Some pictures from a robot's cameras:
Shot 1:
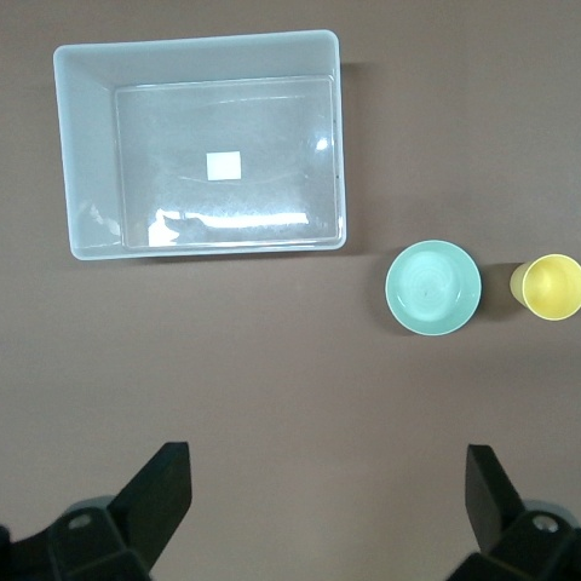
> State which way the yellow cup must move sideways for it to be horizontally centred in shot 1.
left
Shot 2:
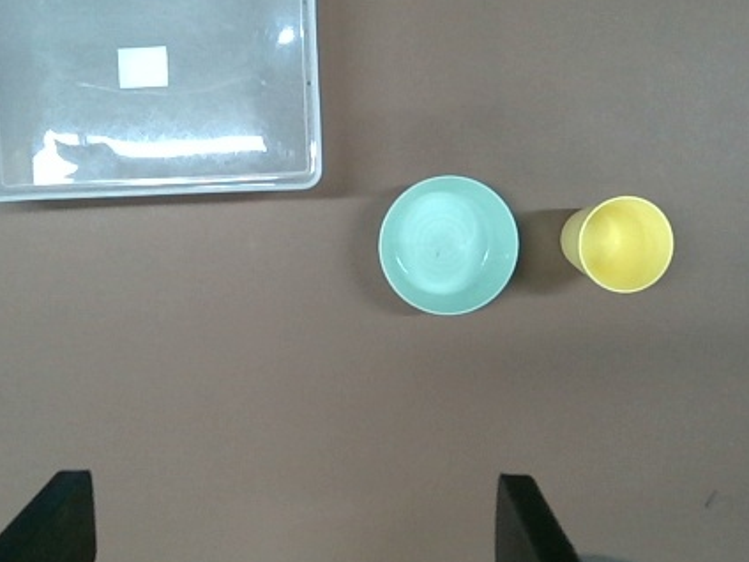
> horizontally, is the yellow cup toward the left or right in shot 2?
right
